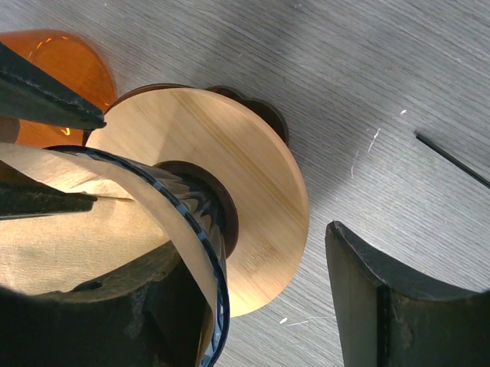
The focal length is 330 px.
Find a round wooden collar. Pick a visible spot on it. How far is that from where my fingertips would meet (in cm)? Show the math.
Where the fingertips would meet: pixel (269, 227), depth ≈ 14.9 cm
Round wooden collar: pixel (179, 124), depth ≈ 14.6 cm
Forward = object depth - fingertip depth = 14.6 - 14.9 = -0.3 cm
Right of the fingertips ≈ -4.0 cm
Down from the fingertips ≈ -4.6 cm
Distance = √(forward² + right² + down²) = √((-0.3)² + (-4.0)² + (-4.6)²) = 6.1 cm
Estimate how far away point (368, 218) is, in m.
0.238
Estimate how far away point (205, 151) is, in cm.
14.7
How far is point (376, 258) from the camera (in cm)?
9.7
